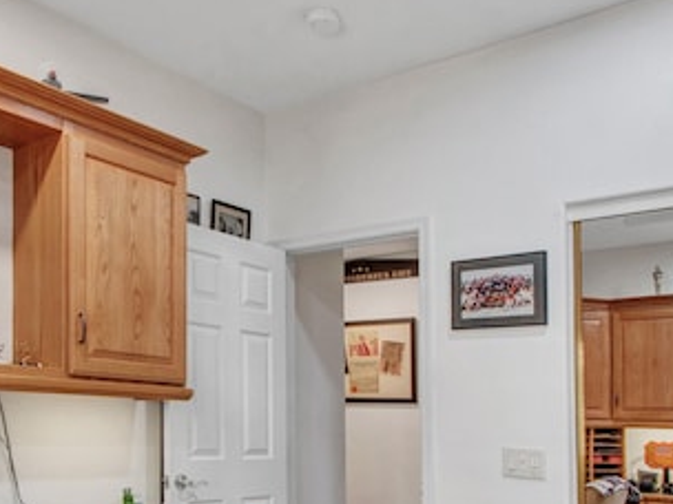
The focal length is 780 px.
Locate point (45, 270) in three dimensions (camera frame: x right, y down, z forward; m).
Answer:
(-1.06, 0.07, 2.76)

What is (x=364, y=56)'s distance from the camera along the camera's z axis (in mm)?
3690

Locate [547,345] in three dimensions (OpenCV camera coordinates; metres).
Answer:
(0.85, 0.39, 3.23)

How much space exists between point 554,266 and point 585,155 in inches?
17.7

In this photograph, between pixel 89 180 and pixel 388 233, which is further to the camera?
pixel 388 233

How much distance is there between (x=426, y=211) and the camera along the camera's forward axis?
3649mm

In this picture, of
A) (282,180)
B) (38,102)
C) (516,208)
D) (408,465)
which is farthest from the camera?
(408,465)

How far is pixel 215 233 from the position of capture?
3.69 metres

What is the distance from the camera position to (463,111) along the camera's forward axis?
362 centimetres

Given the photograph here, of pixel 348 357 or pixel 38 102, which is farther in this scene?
pixel 348 357

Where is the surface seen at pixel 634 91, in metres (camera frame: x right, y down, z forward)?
(1.13, -0.59, 3.21)

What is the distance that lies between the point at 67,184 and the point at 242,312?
47.9 inches

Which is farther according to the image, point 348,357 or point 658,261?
point 348,357

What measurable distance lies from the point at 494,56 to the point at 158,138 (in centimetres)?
150

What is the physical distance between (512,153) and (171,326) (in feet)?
5.27

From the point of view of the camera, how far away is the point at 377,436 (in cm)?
562

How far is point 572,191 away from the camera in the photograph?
3.28 metres

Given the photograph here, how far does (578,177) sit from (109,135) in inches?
72.9

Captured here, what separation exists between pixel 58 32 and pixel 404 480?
146 inches

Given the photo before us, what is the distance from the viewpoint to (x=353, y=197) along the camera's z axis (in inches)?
154

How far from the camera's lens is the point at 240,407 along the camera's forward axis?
3.63 metres

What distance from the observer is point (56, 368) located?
8.65 feet

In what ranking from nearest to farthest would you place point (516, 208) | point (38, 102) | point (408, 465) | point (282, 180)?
point (38, 102) → point (516, 208) → point (282, 180) → point (408, 465)
